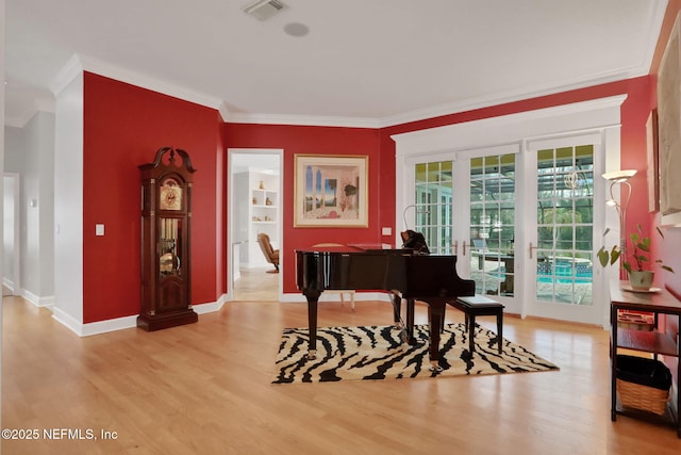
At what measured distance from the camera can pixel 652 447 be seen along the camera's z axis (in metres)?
1.99

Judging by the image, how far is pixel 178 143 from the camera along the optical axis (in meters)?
4.64

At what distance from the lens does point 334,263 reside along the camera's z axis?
3.14m

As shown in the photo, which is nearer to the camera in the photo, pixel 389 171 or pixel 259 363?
pixel 259 363

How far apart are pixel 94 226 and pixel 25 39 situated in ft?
5.96

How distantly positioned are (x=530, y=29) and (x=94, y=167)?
4422mm

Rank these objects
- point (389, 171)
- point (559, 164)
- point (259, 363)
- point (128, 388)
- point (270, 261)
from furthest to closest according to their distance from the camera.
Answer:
point (270, 261) → point (389, 171) → point (559, 164) → point (259, 363) → point (128, 388)

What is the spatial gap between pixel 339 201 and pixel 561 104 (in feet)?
10.3

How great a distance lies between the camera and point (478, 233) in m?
5.11

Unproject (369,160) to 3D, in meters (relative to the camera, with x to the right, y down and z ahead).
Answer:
(0.46, -1.06, 5.88)

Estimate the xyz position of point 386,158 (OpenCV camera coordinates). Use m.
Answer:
(0.72, -1.08, 5.84)

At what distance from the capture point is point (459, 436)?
2.08m

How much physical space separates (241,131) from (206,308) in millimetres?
2634

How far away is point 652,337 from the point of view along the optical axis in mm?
2441

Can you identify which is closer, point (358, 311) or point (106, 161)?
point (106, 161)

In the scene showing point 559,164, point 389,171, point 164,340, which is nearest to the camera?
point 164,340

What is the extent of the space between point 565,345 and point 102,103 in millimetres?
5302

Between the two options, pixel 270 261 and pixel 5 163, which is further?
pixel 270 261

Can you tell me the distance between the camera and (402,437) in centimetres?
206

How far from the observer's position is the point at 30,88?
4707 millimetres

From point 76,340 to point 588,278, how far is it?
5579 millimetres

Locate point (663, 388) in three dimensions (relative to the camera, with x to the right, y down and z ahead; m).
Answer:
(1.88, 0.94, 2.18)

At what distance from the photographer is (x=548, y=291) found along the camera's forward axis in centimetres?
460
